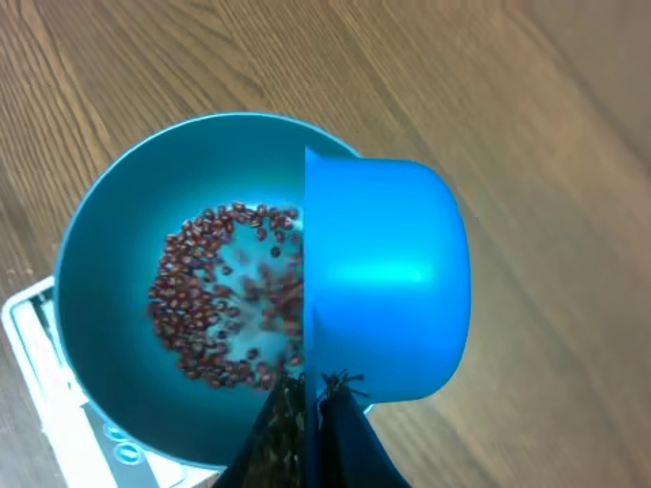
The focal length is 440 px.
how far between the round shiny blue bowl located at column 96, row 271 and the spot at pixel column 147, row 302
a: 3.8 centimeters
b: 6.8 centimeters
a
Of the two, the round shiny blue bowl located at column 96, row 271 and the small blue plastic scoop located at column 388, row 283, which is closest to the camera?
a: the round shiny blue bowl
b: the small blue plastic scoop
b
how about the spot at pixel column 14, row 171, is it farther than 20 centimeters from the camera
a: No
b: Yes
b
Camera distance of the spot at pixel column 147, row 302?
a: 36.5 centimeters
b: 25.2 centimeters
b
